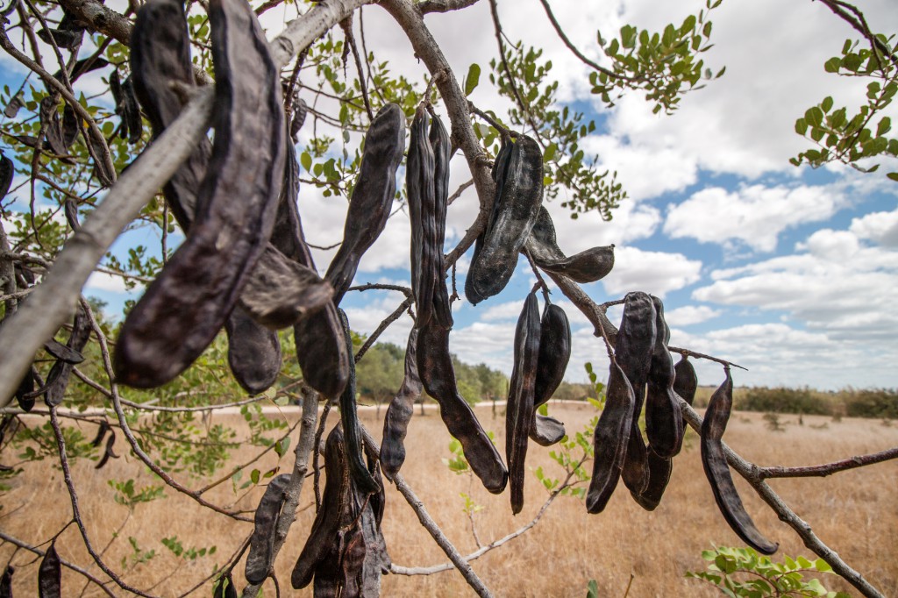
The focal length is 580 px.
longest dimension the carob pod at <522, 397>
145 millimeters
